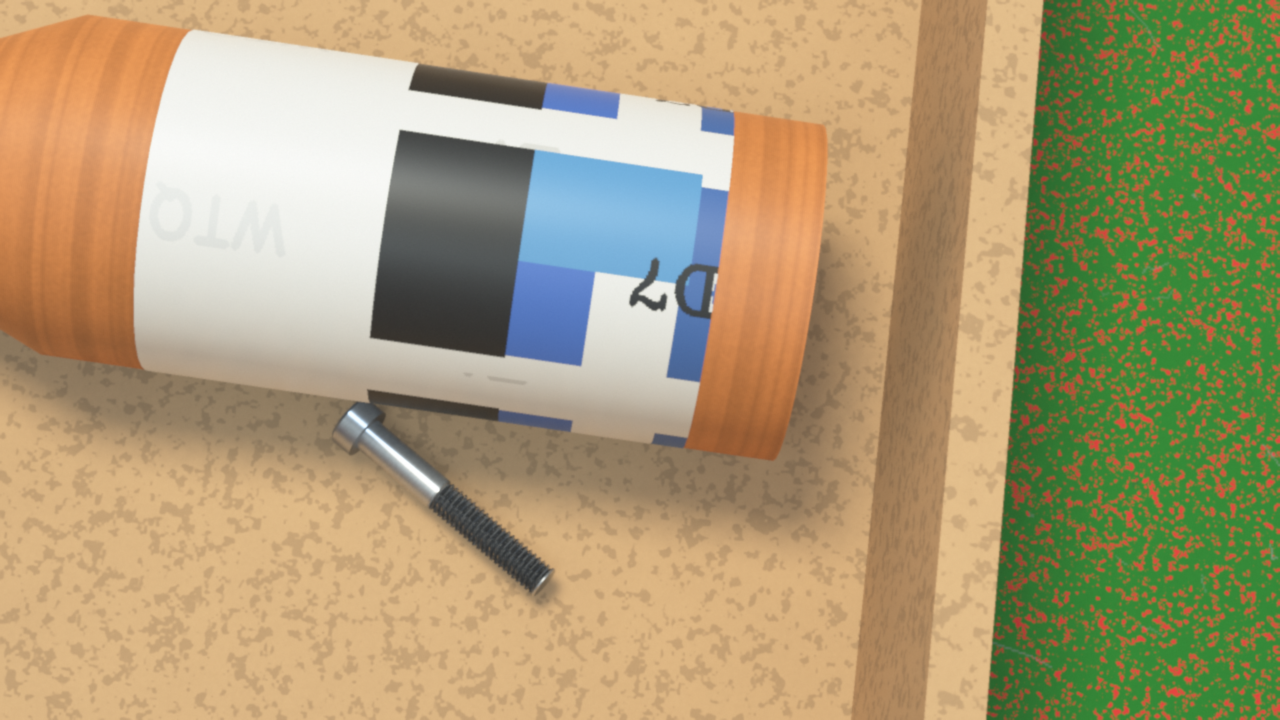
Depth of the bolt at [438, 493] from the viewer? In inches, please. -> 16.3
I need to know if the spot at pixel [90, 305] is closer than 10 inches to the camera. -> No
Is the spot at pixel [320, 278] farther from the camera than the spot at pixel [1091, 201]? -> No
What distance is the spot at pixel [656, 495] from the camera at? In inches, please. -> 16.7
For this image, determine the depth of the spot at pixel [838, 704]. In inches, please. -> 16.3
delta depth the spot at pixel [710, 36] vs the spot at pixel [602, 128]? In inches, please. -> 2.6
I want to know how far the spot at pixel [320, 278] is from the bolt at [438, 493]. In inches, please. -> 2.0
